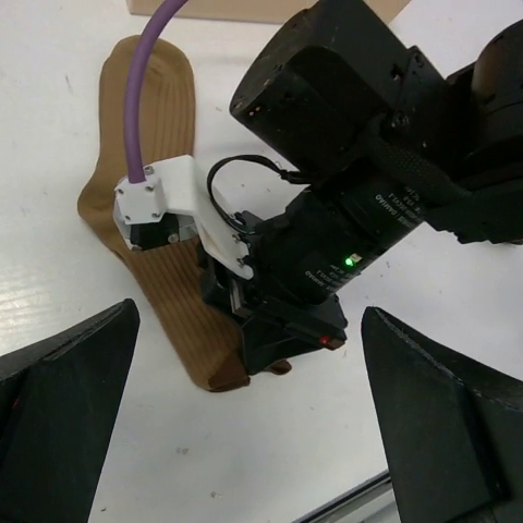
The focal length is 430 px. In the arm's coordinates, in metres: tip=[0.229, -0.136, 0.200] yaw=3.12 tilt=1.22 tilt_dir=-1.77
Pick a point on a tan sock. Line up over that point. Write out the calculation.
Tan sock: at (205, 338)
Spot straight below the gripper: (143, 354)
Offset right in the image ≈ 0.044 m
Offset up in the image ≈ 0.014 m
Image right, in the arm's axes = (cos(yaw), sin(yaw)) = (cos(3.12), sin(3.12)) = (-1.000, 0.022)
Image up, in the arm's axes = (-sin(yaw), cos(yaw)) = (-0.022, -1.000)
Move = offset right * image right + offset up * image up = 0.044 * (-1.000, 0.022) + 0.014 * (-0.022, -1.000) = (-0.044, -0.013) m
New position = tip + move = (0.229, -0.136) + (-0.044, -0.013) = (0.185, -0.149) m
Distance to move = sqrt((-0.044)^2 + (-0.013)^2) = 0.046 m
Lined up to begin with (within 0.02 m)? 0.046 >= 0.02, so no
